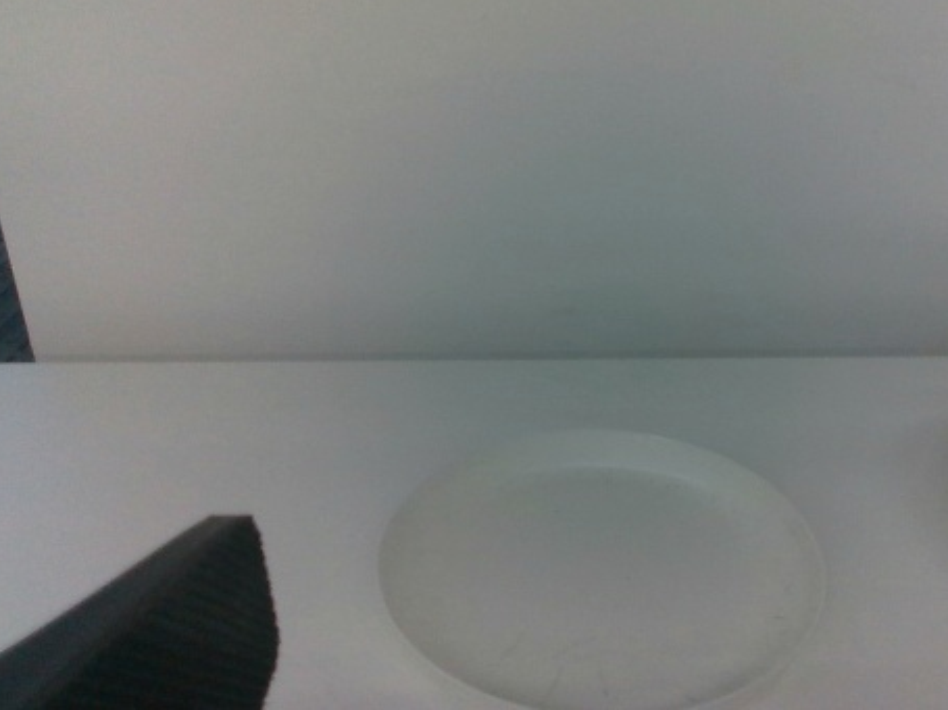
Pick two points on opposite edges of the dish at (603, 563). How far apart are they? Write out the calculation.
Actual span: about 18.5 cm
Edges: (380, 570), (821, 570)
Span in pixels = 821 - 380 = 441 px
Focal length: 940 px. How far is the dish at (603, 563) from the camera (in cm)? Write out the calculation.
Depth = focal length * actual span / span in pixels = 940 * 18.5 / 441 = 39.4 cm
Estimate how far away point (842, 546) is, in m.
0.43
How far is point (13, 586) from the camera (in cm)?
38.6
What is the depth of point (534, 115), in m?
0.58
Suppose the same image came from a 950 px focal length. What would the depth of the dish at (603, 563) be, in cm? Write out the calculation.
Depth = focal length * actual span / span in pixels = 950 * 18.5 / 441 = 39.9 cm
